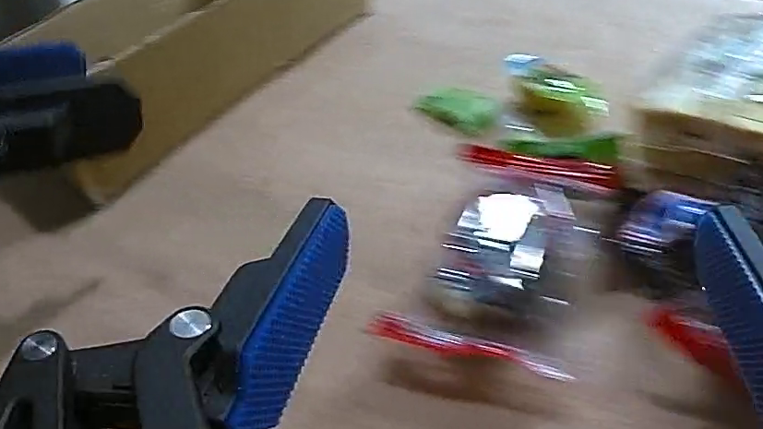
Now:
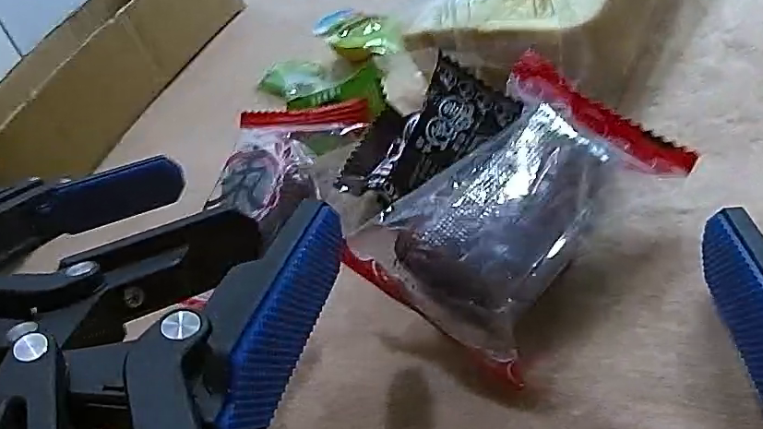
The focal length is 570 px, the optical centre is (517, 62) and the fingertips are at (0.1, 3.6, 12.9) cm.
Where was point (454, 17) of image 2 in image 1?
[705, 107]
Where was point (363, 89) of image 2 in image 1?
[608, 154]
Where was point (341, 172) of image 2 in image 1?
[607, 234]
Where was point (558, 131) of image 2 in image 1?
out of view
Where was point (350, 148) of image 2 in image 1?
[609, 211]
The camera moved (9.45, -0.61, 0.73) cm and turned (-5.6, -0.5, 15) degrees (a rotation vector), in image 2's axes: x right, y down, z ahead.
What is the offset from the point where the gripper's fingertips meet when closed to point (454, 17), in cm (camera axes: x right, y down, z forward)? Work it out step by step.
Same point in image 1: (705, 107)
Lens distortion: small
Without the rotation = (705, 107) rotated by (5.6, 0.5, -15) degrees = (709, 1)
Disparity in x = 709 - 454 = 255 px
Pixels from centre = 709 - 517 = 192 px
Depth = (focal length * move right - pixels from centre * move ahead) / disparity = (570 * 9.45 - 192 * 0.73) / 255 = (5386.5 - 140.16) / 255 = 5246.34 / 255 = 20.6 cm
Right of the camera = (x - centre x) * depth / focal length = (454 - 517) * 20.6 / 570 = -2.3 cm
Down from the camera = (y - centre y) * depth / focal length = (17 - 62) * 20.6 / 570 = -1.6 cm
From the fingertips = (right, down, depth) - fingertips = (-2.3, -1.6, 20.6) - (0.1, 3.6, 12.9) = (-2.4, -5.2, 7.7) cm
If I closed now, would that point be between the fingertips? no
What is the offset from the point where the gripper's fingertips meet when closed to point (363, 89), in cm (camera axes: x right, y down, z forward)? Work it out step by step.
Same point in image 1: (608, 154)
Lens distortion: small
Without the rotation = (608, 154) rotated by (5.6, 0.5, -15) degrees = (626, 71)
Disparity in x = 626 - 363 = 263 px
Pixels from centre = 626 - 517 = 109 px
Depth = (focal length * move right - pixels from centre * move ahead) / disparity = (570 * 9.45 - 109 * 0.73) / 263 = (5386.5 - 79.57) / 263 = 5306.93 / 263 = 20.2 cm
Right of the camera = (x - centre x) * depth / focal length = (363 - 517) * 20.2 / 570 = -5.5 cm
Down from the camera = (y - centre y) * depth / focal length = (89 - 62) * 20.2 / 570 = 1.0 cm
From the fingertips = (right, down, depth) - fingertips = (-5.5, 1.0, 20.2) - (0.1, 3.6, 12.9) = (-5.6, -2.6, 7.3) cm
If I closed now, would that point be between the fingertips? no
